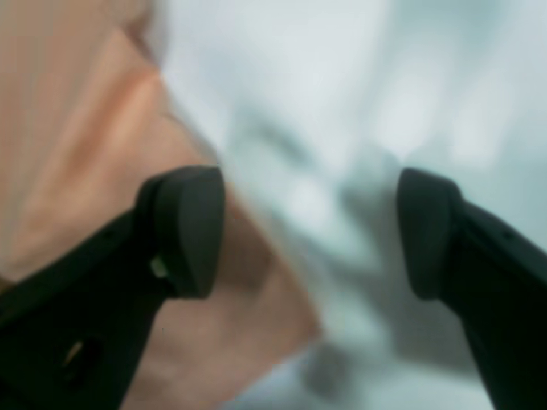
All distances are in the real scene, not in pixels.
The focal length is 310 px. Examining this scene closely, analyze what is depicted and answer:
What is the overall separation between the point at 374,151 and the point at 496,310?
80 millimetres

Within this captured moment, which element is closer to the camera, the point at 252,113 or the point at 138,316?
the point at 138,316

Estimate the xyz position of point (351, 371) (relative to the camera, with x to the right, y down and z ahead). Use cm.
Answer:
(3.2, 6.8, 12.4)

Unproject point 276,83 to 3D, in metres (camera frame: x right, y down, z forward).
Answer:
(0.002, -0.055, 0.143)

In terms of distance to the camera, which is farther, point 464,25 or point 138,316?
point 464,25

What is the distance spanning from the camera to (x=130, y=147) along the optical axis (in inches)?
6.46

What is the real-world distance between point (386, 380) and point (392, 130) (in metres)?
0.100

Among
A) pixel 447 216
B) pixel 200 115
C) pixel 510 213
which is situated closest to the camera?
pixel 447 216

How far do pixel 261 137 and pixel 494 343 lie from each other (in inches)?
4.53

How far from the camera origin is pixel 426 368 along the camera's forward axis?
0.115 meters

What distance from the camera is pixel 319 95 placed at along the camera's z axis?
0.136 metres

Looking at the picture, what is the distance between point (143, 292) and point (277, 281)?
0.068 meters

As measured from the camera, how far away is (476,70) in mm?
114

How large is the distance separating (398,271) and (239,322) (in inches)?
2.90

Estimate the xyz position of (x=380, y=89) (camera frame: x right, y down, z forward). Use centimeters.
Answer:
(4.5, -4.9, 12.7)

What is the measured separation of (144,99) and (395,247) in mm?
139

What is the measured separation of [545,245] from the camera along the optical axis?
4.03 inches

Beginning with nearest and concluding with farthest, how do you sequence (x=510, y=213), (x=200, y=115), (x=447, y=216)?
(x=447, y=216) → (x=510, y=213) → (x=200, y=115)

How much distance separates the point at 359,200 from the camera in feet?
0.417

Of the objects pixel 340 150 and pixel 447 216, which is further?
pixel 340 150

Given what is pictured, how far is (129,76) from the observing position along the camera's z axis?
6.42 inches

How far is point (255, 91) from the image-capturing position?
0.146 m

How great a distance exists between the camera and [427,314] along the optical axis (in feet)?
0.384
